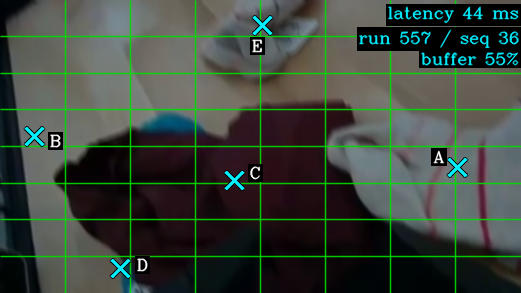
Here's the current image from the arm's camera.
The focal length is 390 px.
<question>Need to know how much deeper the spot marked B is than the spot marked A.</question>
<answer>The front-to-back separation from the spot marked A back to the spot marked B is 0.193m.</answer>
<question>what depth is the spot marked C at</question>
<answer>The camera sees the spot marked C at a depth of 0.189m.</answer>
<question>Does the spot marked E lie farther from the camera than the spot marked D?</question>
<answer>Yep.</answer>
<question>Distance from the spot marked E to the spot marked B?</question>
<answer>The actual distance between the spot marked B and the spot marked E is close to 0.231m.</answer>
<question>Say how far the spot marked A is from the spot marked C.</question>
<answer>A straight line from the spot marked A to the spot marked C would be 0.103m long.</answer>
